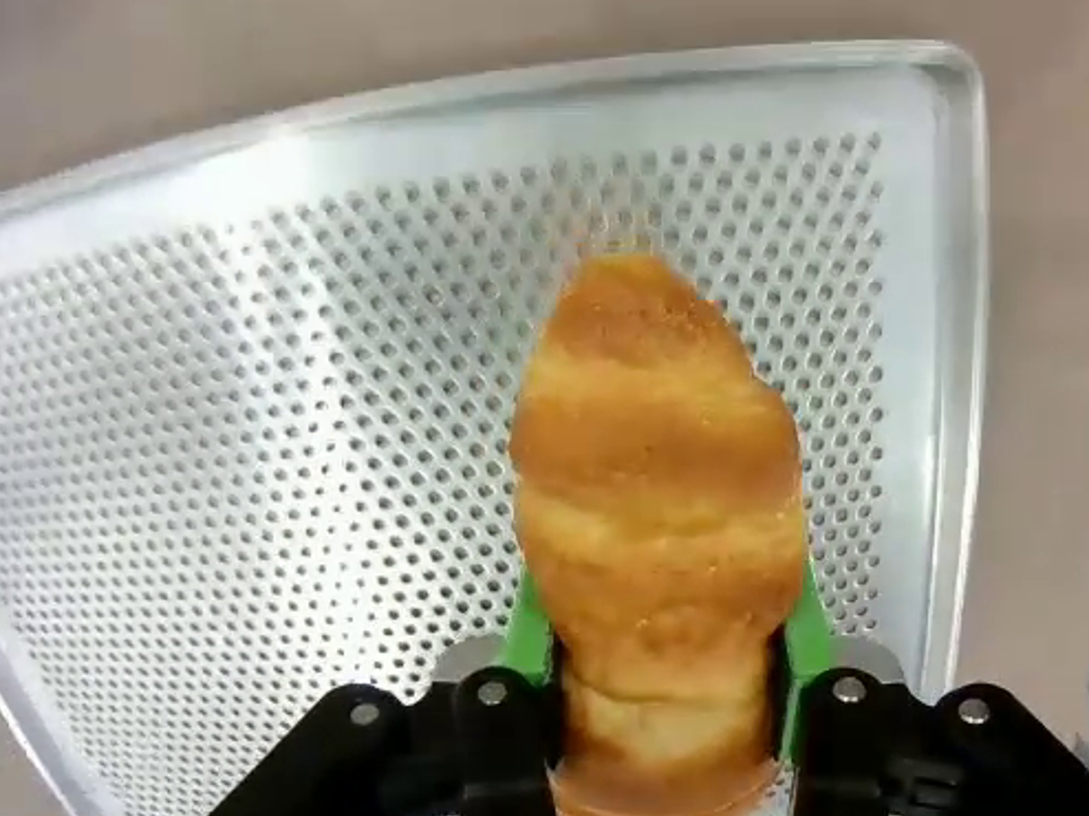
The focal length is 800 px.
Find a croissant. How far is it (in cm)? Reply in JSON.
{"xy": [658, 497], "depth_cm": 10.8}
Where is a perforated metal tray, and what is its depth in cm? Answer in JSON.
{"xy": [243, 340], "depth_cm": 21.7}
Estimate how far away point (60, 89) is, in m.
0.185
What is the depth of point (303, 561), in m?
0.242
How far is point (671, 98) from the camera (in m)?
0.208
